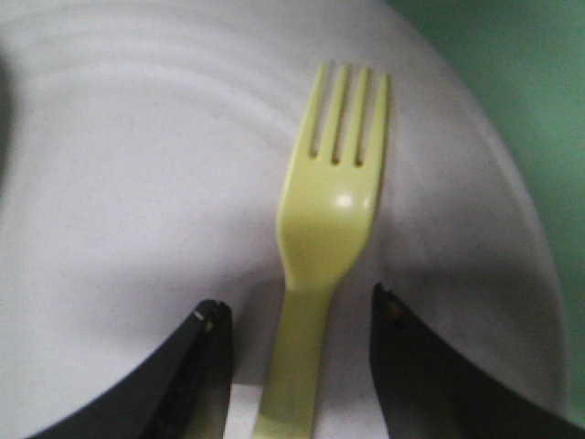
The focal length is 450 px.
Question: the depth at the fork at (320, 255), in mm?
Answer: It's about 118 millimeters away.

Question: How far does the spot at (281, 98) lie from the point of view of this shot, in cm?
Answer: The depth is 12.1 centimeters.

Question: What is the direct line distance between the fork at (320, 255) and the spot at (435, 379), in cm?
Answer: 4.8 centimeters

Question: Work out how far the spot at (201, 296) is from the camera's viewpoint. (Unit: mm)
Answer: It's about 130 millimeters away.

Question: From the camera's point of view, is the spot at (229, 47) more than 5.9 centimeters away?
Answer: Yes.

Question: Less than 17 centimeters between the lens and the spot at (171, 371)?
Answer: Yes.

